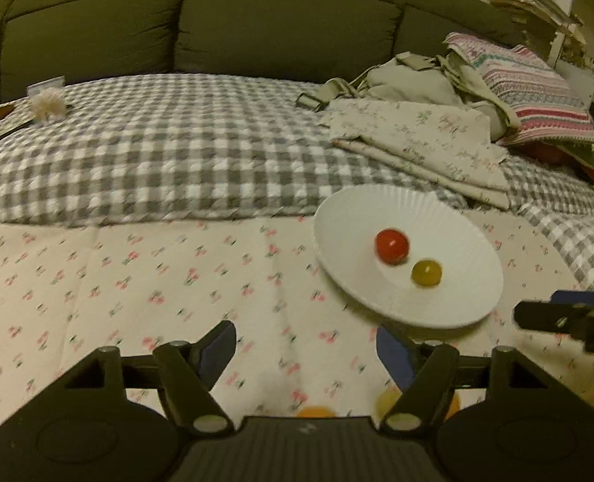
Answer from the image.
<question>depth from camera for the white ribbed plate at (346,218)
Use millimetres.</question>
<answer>355 millimetres</answer>
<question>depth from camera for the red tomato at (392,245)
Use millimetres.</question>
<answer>327 millimetres</answer>
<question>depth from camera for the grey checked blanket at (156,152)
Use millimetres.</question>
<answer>355 millimetres</answer>
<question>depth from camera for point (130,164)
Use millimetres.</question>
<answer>341 millimetres</answer>
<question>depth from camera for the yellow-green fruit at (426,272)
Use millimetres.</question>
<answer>309 millimetres</answer>
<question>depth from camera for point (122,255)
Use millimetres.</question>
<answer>308 millimetres</answer>
